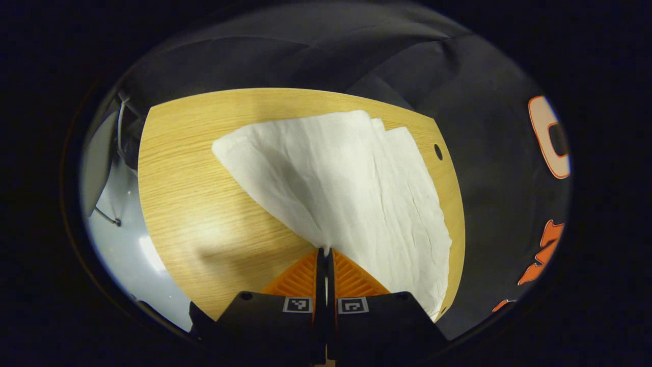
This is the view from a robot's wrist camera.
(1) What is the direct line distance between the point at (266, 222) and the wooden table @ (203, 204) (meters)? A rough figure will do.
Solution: Approximately 0.06 m.
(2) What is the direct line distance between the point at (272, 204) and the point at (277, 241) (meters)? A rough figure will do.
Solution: Approximately 0.04 m.
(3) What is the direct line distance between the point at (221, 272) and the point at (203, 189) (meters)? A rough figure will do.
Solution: Approximately 0.09 m.
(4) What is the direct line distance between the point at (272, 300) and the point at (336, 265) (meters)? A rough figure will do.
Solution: Approximately 0.07 m.
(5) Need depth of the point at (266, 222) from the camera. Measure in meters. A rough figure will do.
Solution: Approximately 0.14 m.
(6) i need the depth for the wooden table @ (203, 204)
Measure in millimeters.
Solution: Approximately 117 mm.
